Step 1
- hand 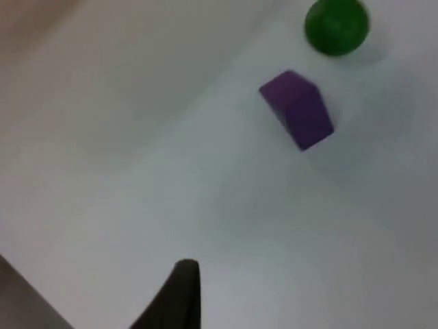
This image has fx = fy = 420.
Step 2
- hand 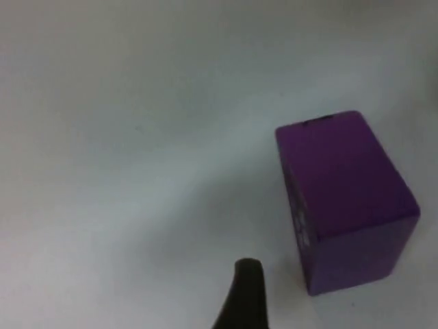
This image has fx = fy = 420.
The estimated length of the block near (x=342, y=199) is 61mm.
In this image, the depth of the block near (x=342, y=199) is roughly 121mm.
